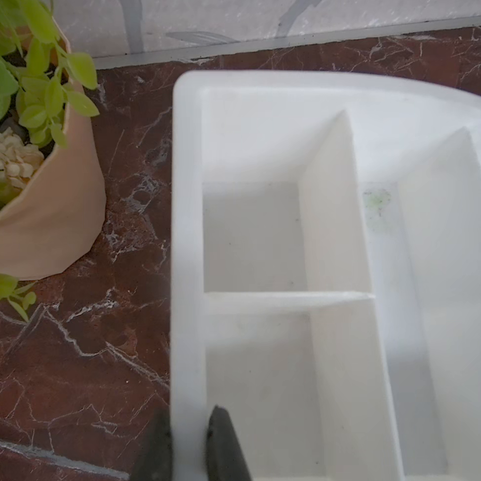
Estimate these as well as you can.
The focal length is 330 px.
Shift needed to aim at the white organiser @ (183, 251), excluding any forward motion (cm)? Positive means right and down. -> [-0.3, -3.8]
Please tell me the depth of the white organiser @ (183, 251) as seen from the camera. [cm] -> 10.3
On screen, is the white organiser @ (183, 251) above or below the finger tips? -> above
